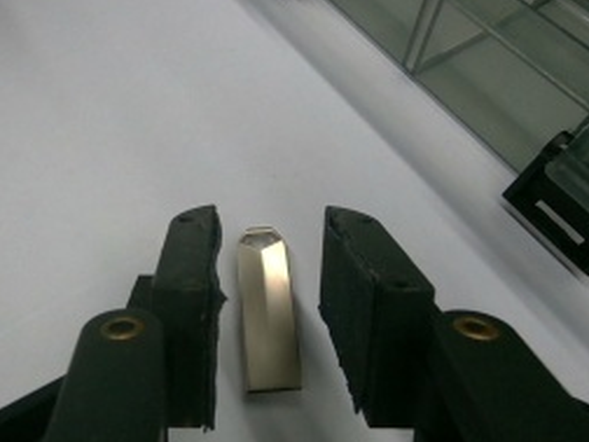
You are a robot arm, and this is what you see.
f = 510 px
Input: How far apart are the small metal flash drive at x=269, y=309 and pixel x=132, y=438 in real space, point to point?
Output: about 7.0 centimetres
Input: what depth is the small metal flash drive at x=269, y=309 at
Output: about 11.6 centimetres
Input: From this vantage point, how far off is pixel x=475, y=118?
Output: about 14.1 centimetres
